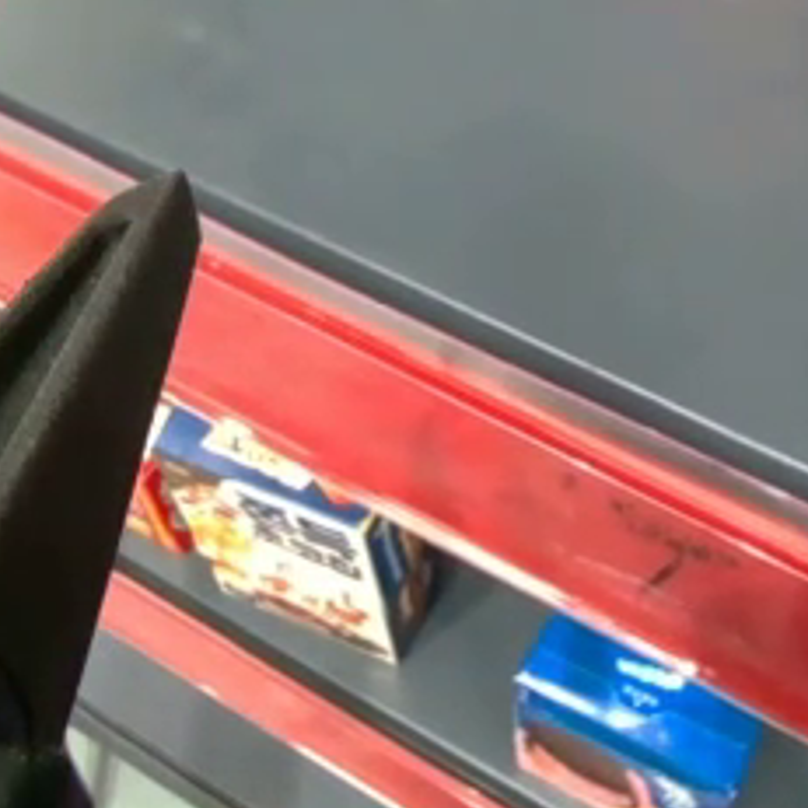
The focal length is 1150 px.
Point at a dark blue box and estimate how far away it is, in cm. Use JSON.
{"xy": [631, 736], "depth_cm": 42.8}
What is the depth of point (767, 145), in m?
0.252
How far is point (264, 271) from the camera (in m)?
0.219
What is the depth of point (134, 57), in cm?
25.6
